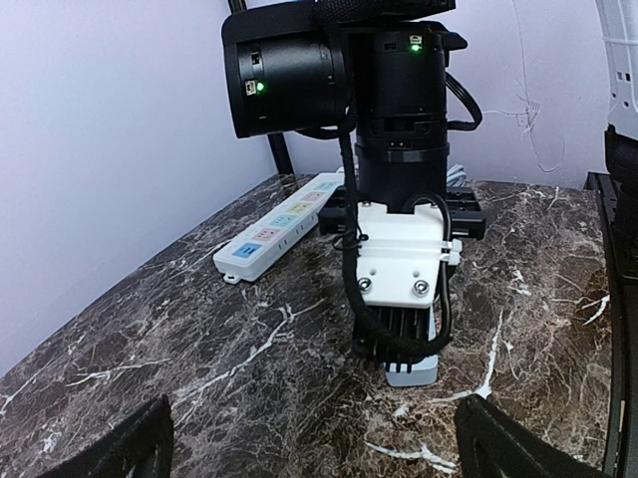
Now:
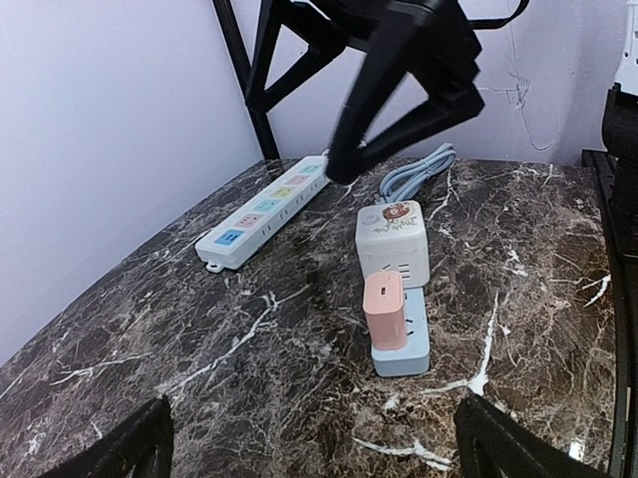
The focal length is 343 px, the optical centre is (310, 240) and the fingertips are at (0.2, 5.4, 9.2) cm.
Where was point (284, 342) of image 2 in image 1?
[300, 352]
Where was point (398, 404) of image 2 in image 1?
[407, 412]
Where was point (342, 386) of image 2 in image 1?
[355, 395]
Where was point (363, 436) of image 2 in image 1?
[374, 441]
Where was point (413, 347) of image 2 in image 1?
[422, 359]
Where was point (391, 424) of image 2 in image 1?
[400, 430]
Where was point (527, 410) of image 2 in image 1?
[527, 420]
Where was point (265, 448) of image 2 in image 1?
[282, 451]
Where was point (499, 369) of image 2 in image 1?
[502, 382]
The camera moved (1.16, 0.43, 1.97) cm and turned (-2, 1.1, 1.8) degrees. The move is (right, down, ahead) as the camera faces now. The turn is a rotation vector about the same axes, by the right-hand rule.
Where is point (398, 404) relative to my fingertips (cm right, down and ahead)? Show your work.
Same point in image 1: (407, 412)
Lens distortion: too large to triangulate
Depth by eye ≈ 22.6 cm
Right of the camera ≈ 6.4 cm
Down from the camera ≈ 12.1 cm
Offset = (right, down, depth) − fingertips = (6.4, 12.1, 22.6) − (0.2, 5.4, 9.2) = (6.2, 6.7, 13.4) cm
Is that point where the fingertips would close? no
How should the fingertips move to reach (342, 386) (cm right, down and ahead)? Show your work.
Same point in image 1: (355, 395)
Lens distortion: too large to triangulate
Depth by eye ≈ 25.4 cm
Right of the camera ≈ 2.5 cm
Down from the camera ≈ 11.6 cm
Offset = (right, down, depth) − fingertips = (2.5, 11.6, 25.4) − (0.2, 5.4, 9.2) = (2.3, 6.2, 16.2) cm
Is that point where the fingertips would close? no
